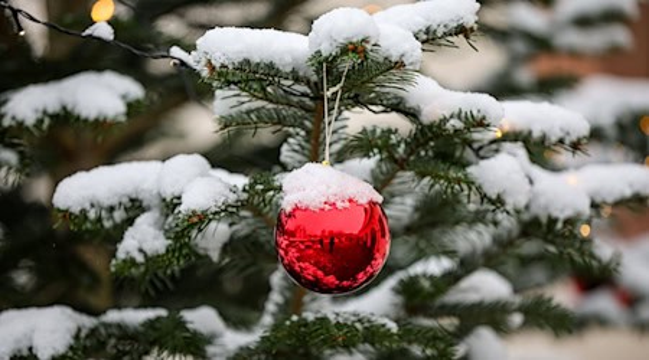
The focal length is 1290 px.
How far does the camera sit from the shiny red bauble?
Answer:
That's 88.4 centimetres.
Depth to the ornament hanger, please.
Answer:
92.9 centimetres, roughly.
Could you figure out which of pixel 472,115 and pixel 3,64 is farther away?
Answer:
Pixel 3,64 lies farther out.
What's the distance to pixel 542,118 from the camera position?
Answer:
It's about 101.6 centimetres away.
does pixel 98,95 exceed 200 centimetres in distance from the camera
(yes/no)
Answer:
no
Estimate the distance that separates the ornament hanger at 335,105 and the shiny red bauble at 333,245.
Answer:
The distance is about 10.8 centimetres.
